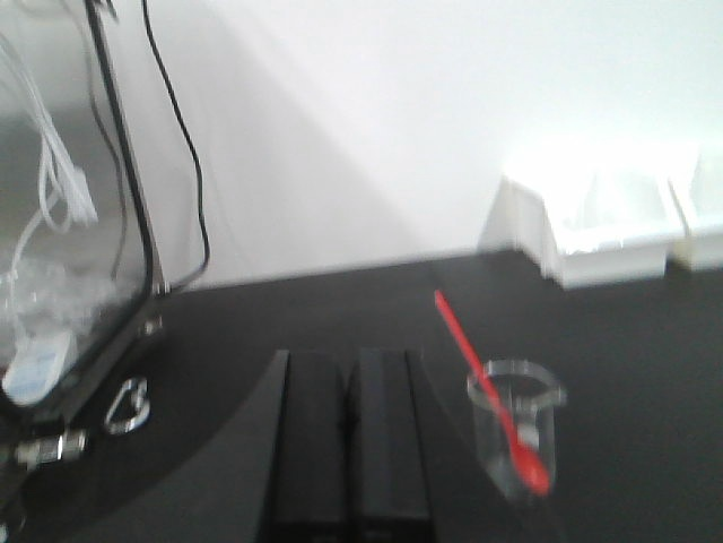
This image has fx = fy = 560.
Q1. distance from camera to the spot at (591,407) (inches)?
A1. 18 inches

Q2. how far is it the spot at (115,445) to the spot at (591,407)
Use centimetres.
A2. 42 centimetres

